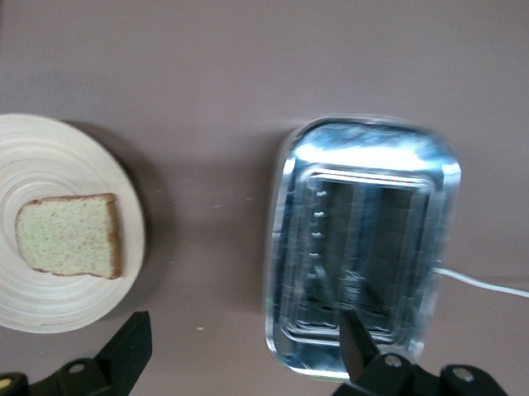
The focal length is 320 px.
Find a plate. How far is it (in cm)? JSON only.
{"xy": [48, 158], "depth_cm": 43.1}
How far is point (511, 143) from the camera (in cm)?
44.2
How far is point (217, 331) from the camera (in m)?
0.496
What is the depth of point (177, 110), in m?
0.438
